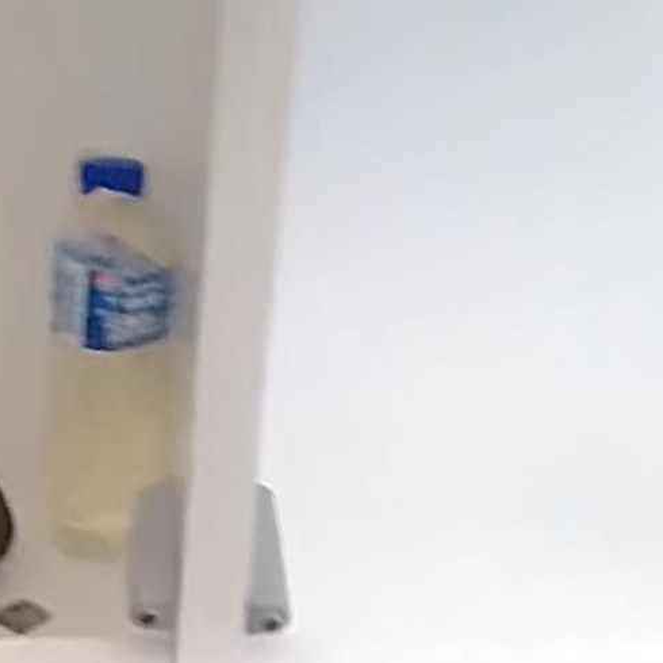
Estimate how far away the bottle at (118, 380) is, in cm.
56.6
